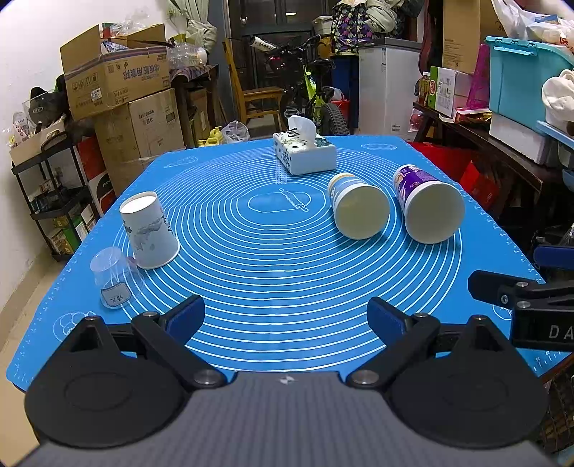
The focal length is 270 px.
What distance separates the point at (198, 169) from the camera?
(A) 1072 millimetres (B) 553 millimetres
B
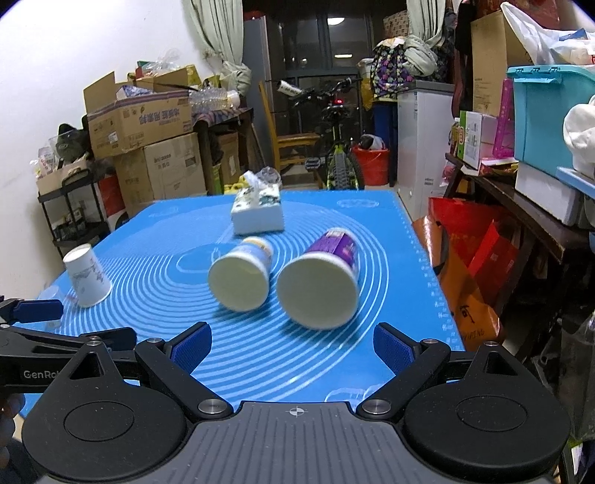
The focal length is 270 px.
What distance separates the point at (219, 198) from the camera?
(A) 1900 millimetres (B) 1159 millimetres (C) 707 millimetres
C
